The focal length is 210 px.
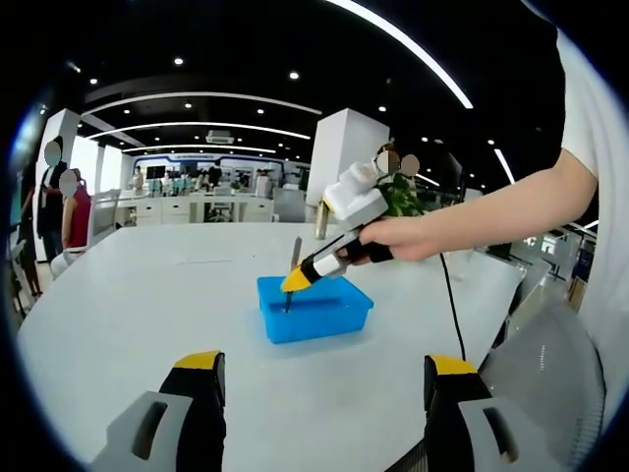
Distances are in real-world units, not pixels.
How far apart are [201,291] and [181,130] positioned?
18.275 ft

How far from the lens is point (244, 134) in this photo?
4.25m

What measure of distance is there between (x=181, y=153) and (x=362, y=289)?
224.32 inches

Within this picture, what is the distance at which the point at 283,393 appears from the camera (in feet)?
0.63

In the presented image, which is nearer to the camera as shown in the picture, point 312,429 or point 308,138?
point 312,429

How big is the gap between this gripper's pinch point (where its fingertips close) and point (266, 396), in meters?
0.14

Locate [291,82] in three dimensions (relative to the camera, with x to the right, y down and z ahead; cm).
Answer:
(-53.8, -264.0, 228.8)

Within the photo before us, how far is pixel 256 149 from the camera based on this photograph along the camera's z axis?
14.948ft

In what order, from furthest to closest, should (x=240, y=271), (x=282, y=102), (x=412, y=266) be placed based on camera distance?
(x=282, y=102) > (x=412, y=266) > (x=240, y=271)

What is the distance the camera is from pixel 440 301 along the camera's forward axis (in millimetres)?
474

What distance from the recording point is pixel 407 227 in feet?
0.76

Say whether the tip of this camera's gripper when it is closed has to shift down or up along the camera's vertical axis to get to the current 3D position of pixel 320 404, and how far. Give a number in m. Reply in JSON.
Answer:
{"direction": "down", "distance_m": 0.106}

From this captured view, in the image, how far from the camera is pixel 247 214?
2.73 m

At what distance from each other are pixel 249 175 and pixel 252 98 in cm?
214.3

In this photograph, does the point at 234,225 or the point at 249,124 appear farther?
the point at 249,124

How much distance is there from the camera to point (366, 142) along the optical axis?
3022 millimetres

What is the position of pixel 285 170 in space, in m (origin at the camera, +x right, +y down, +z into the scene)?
(-1.033, -2.138, 4.808)

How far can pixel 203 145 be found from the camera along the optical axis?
4052 mm

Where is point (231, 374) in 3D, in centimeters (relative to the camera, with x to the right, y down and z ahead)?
(-11.5, 14.3, 20.2)

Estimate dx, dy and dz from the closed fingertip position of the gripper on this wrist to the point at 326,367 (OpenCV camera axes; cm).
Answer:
(-0.3, 8.8, 13.0)

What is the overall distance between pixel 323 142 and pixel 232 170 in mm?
2603

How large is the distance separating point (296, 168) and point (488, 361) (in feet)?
17.42

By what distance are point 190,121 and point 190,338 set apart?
5270mm

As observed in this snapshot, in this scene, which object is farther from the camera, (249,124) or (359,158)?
(249,124)

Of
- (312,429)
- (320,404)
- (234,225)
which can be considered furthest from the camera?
(234,225)

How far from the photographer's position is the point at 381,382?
0.23 metres

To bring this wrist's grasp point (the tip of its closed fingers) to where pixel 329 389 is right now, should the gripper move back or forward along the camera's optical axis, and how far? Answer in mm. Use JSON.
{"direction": "forward", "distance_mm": 93}
